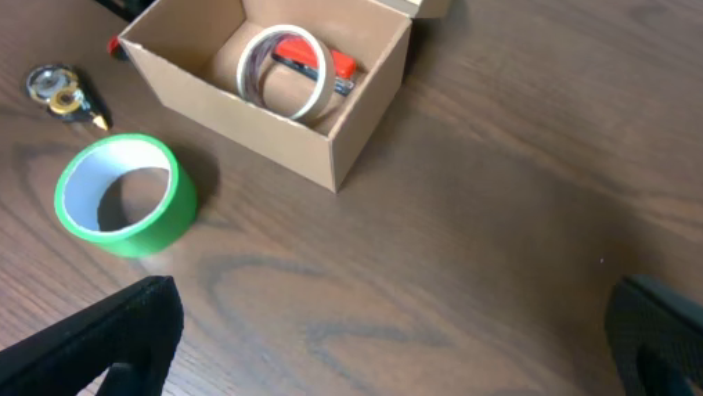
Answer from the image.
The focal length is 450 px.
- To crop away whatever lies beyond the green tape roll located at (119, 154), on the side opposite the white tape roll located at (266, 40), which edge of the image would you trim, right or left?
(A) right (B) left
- B
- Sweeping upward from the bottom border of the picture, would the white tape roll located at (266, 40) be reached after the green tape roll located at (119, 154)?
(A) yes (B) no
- A
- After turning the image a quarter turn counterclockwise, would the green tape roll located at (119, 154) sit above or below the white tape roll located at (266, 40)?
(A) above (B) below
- B
